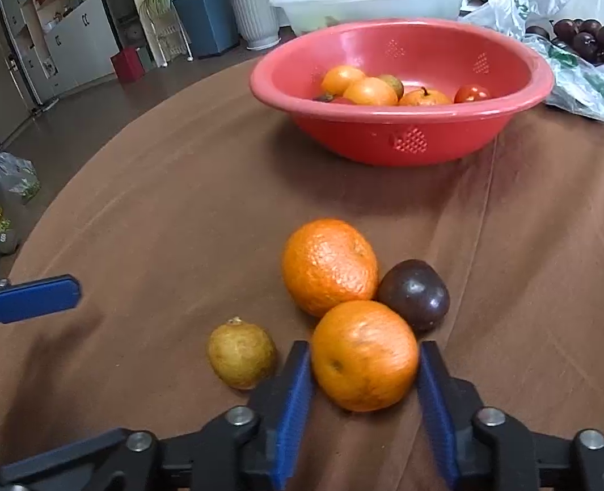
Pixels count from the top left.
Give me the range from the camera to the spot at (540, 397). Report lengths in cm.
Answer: 9.7
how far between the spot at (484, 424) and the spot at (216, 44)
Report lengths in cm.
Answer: 262.6
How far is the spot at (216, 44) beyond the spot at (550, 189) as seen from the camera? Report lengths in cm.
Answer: 197.0
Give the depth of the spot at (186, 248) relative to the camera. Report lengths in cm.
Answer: 19.6
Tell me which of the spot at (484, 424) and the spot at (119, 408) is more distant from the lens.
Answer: spot at (119, 408)
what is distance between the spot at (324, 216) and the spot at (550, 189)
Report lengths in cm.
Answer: 13.4
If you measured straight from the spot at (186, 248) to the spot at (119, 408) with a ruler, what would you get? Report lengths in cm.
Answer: 9.7
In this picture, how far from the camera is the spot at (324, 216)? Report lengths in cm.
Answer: 18.6
